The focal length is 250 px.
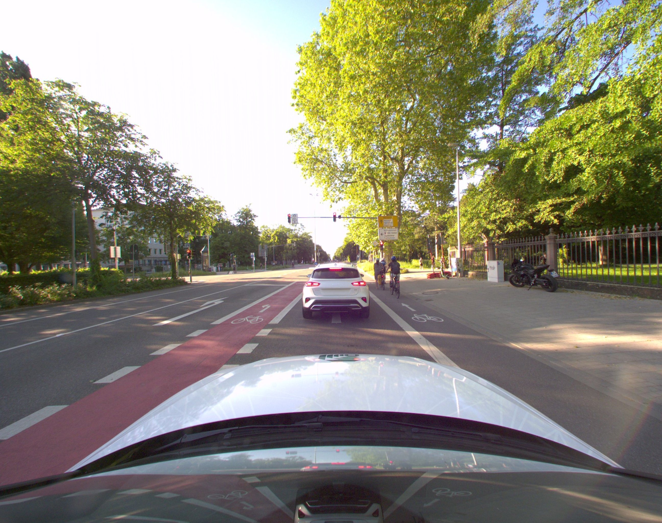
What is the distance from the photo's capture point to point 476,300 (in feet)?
27.7

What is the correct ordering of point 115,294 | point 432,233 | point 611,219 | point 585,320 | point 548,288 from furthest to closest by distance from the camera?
1. point 432,233
2. point 611,219
3. point 115,294
4. point 548,288
5. point 585,320

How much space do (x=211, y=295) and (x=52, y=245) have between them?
15487 millimetres

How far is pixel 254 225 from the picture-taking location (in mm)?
67363

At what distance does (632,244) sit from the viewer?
23.1 feet

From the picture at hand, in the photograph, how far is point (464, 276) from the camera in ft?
51.1

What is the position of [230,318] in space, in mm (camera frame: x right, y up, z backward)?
(-2905, -1601, -6850)

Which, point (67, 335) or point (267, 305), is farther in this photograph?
point (267, 305)

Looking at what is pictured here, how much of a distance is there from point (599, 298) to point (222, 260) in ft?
206

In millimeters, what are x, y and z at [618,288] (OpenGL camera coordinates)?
(8339, -822, -7288)

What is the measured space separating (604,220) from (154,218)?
3670 cm

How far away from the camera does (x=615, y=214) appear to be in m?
19.5

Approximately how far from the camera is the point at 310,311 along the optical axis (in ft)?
20.8

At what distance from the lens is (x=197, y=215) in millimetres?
19368

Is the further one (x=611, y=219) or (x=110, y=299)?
(x=611, y=219)

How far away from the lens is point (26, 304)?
11005 millimetres

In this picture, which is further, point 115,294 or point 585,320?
point 115,294

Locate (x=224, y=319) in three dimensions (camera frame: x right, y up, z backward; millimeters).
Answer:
(-3036, -1593, -6765)

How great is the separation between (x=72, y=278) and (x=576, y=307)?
27811mm

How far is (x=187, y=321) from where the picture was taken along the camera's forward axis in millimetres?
6613

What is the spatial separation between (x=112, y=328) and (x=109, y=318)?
1616 mm

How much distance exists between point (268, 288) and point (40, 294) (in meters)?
9.84

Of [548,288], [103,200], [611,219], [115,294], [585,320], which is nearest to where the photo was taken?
[585,320]
